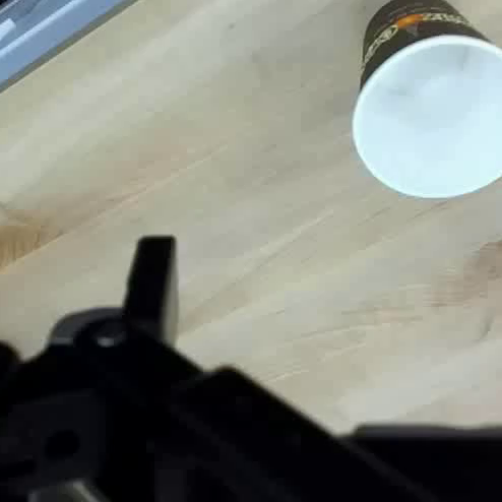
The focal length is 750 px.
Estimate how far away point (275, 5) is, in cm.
44.8
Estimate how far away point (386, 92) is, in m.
0.364
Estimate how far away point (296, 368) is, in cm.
61.5
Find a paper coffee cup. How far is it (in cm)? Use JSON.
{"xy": [445, 112], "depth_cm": 36.9}
